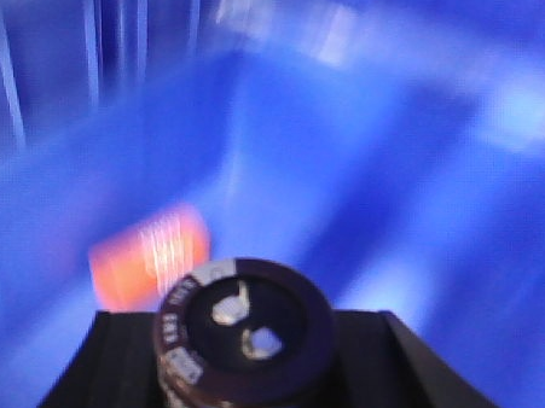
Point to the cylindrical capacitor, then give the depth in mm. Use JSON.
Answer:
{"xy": [241, 339], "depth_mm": 94}

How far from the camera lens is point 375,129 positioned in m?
0.487

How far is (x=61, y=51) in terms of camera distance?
0.480m

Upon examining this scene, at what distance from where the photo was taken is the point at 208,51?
1.521ft

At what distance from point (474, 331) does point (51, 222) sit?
317 mm

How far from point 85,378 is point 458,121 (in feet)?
1.334

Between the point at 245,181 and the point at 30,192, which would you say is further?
the point at 245,181

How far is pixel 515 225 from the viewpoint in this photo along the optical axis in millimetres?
464

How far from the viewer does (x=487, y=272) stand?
0.494 metres

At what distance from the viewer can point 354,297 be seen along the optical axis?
480 millimetres

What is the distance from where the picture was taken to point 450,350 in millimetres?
452

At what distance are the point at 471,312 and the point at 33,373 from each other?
32.3 cm

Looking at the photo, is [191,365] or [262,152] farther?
[262,152]

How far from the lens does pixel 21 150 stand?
1.085ft

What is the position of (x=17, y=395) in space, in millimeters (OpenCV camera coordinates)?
(-160, 120, 374)

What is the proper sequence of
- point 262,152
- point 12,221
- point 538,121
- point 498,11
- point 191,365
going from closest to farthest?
point 191,365
point 12,221
point 538,121
point 262,152
point 498,11

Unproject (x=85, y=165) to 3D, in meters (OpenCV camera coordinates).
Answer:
(-0.122, -0.025, 0.385)

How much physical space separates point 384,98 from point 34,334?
309mm
